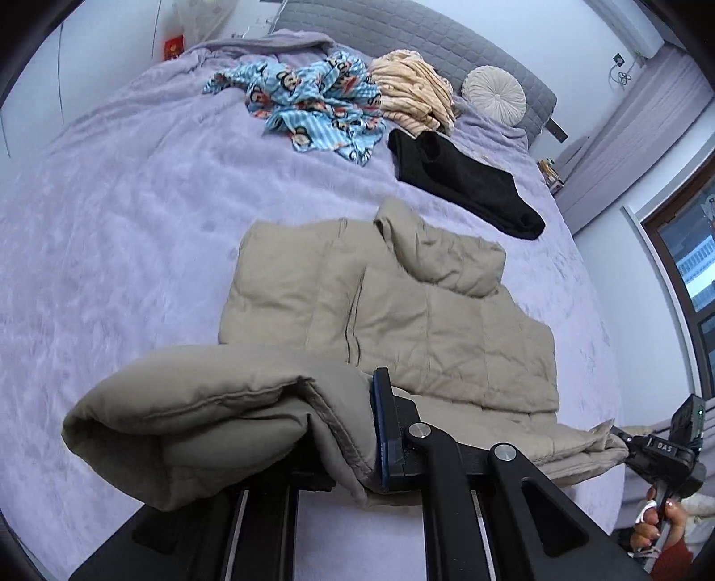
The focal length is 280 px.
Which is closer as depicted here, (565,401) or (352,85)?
(565,401)

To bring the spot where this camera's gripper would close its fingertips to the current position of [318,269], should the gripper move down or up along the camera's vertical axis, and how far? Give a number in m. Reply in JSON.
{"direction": "up", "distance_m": 0.075}

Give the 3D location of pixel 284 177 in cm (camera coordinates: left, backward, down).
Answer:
(12.5, -41.0, -21.0)

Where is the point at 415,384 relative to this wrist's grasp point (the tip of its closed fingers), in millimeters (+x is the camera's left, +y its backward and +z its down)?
(-63, -172, 57)

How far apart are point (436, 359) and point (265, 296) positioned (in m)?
0.21

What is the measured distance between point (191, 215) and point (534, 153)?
215.4 centimetres

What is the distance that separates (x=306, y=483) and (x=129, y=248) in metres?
0.37

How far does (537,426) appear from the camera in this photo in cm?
33.0

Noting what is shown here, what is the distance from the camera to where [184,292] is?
273 millimetres

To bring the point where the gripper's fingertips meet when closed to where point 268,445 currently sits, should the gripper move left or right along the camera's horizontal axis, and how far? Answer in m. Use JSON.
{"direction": "left", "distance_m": 0.022}

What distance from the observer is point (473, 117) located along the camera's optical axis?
0.92m

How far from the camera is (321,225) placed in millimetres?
364

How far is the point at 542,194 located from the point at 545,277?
0.61 m

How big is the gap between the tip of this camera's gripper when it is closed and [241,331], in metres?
0.17

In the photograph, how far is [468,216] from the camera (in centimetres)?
57.4

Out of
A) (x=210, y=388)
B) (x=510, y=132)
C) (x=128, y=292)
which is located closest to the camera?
(x=210, y=388)

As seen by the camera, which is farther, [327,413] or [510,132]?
[510,132]

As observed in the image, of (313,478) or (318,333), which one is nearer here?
(313,478)

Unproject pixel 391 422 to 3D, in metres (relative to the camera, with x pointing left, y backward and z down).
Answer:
(-0.010, -0.080, 0.037)

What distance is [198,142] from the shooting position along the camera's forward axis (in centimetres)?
39.2

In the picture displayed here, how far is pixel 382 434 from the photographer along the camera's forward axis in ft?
0.25

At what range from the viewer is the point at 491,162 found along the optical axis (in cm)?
84.3

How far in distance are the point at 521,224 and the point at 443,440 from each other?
2.505 feet

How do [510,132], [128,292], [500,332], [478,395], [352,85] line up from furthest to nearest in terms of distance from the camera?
[510,132], [352,85], [500,332], [478,395], [128,292]

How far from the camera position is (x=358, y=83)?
54.9cm

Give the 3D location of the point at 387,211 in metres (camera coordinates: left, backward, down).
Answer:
(-0.041, -0.397, -0.140)

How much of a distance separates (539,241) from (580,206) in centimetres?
103.7
